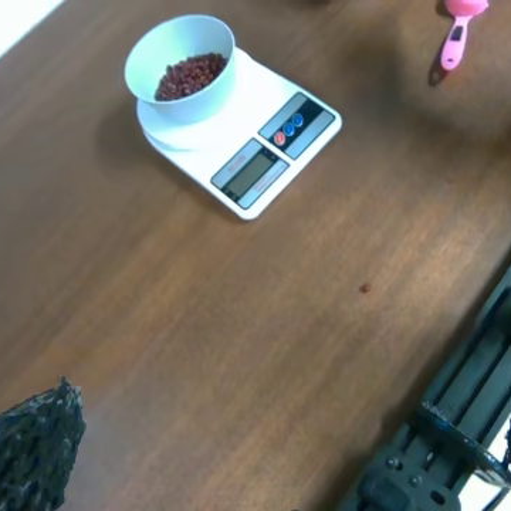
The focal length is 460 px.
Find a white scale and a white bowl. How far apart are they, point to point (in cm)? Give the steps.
White scale: at (240, 151), depth ≈ 48.7 cm
White bowl: at (190, 36), depth ≈ 50.5 cm
Difference in the image plane ≈ 14.4 cm
Depth difference = 50.5 − 48.7 = 1.8 cm
Total distance = √(difference in the image plane² + depth difference²) = √(14.4² + 1.8²) = 14.5 cm
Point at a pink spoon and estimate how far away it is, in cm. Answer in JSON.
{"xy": [454, 41], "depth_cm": 51.0}
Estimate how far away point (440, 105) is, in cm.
49.1
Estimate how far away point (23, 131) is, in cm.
59.9
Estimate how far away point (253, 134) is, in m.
0.494
